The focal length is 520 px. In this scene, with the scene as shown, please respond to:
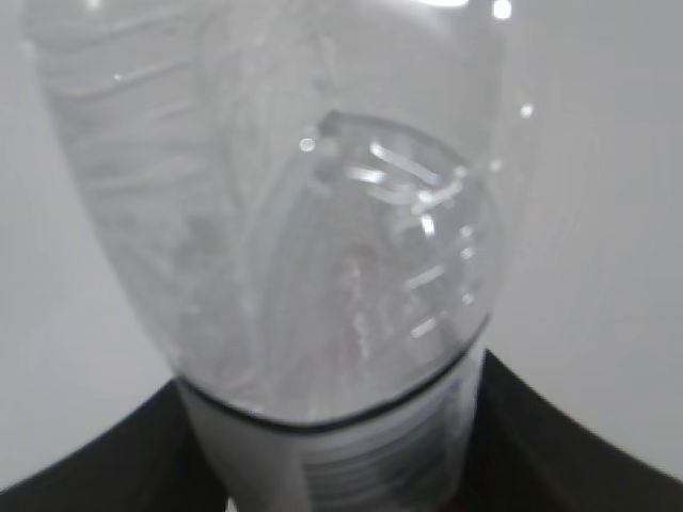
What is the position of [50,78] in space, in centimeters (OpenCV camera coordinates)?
(-17.9, -9.7, 32.3)

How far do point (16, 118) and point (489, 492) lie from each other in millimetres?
343

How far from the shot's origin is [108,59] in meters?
0.32

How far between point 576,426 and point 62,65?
1.136 feet

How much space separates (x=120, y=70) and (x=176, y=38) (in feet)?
0.13

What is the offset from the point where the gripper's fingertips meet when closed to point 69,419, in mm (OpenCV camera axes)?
(-150, 75, 170)

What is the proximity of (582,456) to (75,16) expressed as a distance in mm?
356

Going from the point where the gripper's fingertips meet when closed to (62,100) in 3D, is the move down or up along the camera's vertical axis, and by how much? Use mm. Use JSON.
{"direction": "up", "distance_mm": 109}

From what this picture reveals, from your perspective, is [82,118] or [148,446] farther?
[82,118]

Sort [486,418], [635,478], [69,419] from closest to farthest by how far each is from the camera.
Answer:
[635,478], [486,418], [69,419]

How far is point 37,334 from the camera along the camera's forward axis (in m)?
0.29

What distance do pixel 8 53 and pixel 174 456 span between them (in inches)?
13.40

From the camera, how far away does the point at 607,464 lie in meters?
0.07

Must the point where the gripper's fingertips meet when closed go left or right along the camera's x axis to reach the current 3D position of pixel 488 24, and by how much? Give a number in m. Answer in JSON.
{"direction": "right", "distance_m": 0.087}

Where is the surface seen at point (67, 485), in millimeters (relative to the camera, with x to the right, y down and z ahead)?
(-33, 30, 63)

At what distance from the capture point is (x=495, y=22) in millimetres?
312

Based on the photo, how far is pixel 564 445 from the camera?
7.2cm

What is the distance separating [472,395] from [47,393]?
276 mm

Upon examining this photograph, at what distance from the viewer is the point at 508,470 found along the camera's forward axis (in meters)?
0.07

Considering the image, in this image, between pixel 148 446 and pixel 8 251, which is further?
pixel 8 251

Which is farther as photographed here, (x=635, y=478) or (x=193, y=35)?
(x=193, y=35)

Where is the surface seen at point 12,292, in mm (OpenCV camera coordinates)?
(-190, 32, 302)

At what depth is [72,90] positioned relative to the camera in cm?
32.3

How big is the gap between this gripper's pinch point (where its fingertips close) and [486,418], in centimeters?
4.4

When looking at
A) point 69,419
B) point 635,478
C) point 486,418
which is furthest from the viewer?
point 69,419

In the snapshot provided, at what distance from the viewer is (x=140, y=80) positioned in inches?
12.72

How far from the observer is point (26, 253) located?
30.7cm
